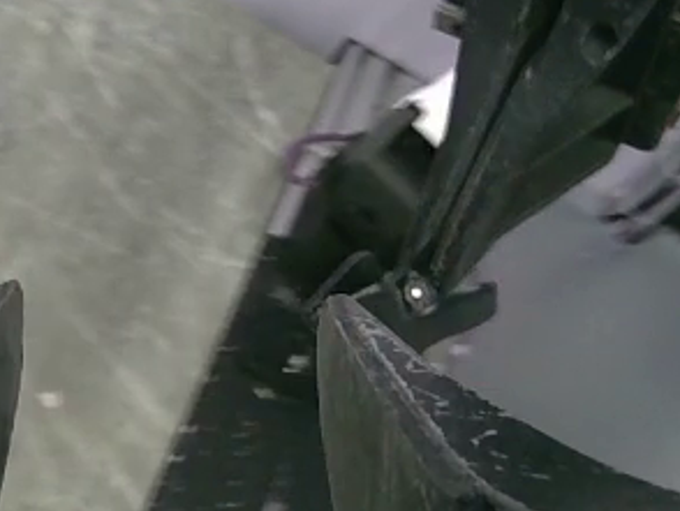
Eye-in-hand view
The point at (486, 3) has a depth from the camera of 0.230 metres.
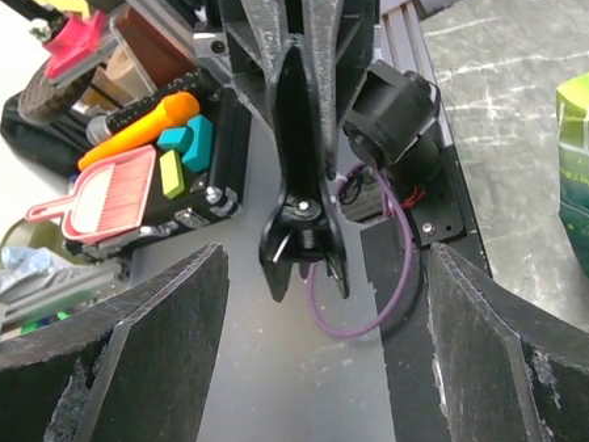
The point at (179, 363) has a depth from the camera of 0.110 metres.
